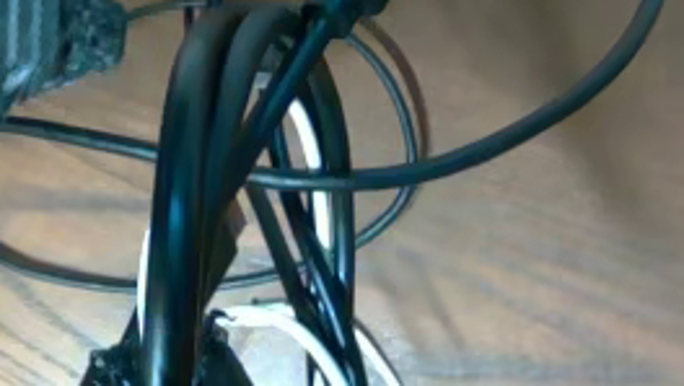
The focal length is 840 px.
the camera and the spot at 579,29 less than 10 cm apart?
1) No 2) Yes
1
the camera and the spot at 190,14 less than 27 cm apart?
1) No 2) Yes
1
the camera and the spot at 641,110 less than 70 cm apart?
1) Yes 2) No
1
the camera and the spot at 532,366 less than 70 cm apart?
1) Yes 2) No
1
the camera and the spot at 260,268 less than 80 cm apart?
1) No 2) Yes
2
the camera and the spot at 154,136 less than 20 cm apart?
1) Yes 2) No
2
